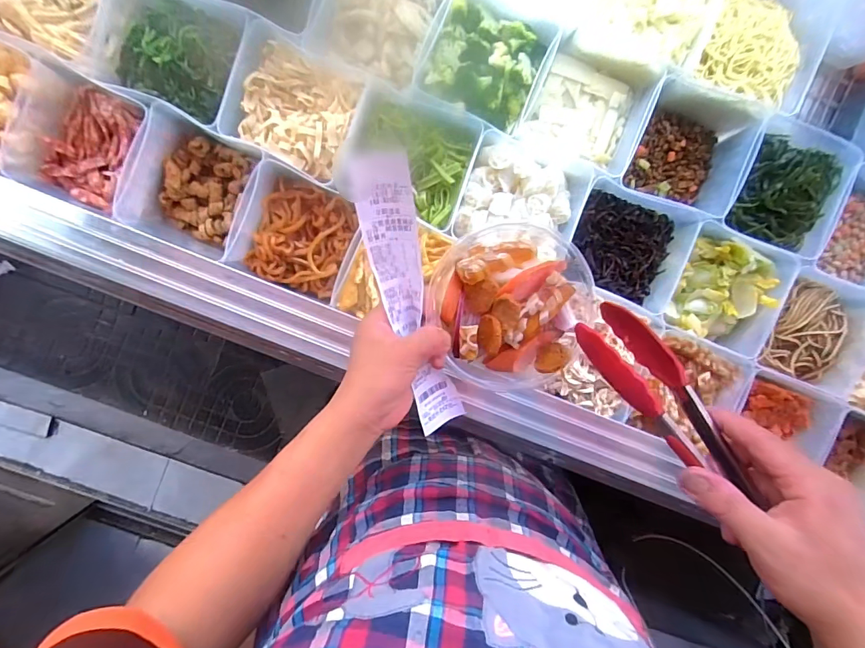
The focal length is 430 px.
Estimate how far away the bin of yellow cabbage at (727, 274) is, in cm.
73.2
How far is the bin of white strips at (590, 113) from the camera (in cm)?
67.5
